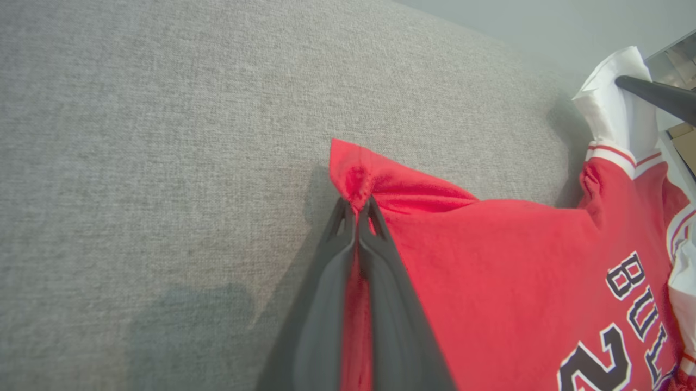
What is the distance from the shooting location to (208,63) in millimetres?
137

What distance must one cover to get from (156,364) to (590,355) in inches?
9.30

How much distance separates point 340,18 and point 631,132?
0.944ft

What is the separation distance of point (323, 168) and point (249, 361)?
9.0 cm

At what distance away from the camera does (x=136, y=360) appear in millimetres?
87

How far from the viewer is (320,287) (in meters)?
0.07

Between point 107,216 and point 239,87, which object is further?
point 239,87

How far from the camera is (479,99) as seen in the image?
0.715 feet

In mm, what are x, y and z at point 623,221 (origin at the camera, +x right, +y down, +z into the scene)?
(221, 29, 202)

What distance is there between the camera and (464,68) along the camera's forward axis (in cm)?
23.0

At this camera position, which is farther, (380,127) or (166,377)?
(380,127)

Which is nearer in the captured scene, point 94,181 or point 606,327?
point 94,181

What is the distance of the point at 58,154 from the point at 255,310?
0.327 ft

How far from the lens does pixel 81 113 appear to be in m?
0.11

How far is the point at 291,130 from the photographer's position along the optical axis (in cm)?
14.0

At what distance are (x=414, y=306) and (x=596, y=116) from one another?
278mm

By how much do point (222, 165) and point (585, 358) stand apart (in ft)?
0.78

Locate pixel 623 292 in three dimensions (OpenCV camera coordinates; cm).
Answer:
(20.8, 8.1, 18.9)

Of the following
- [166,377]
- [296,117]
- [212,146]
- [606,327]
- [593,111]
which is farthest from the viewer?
[593,111]

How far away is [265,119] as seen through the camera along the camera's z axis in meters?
0.14

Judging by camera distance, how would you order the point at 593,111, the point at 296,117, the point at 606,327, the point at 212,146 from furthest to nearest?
the point at 593,111 → the point at 606,327 → the point at 296,117 → the point at 212,146

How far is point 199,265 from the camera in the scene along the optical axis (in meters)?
0.10

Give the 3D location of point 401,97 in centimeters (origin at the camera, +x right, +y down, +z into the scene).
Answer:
(3.7, -6.1, 18.2)
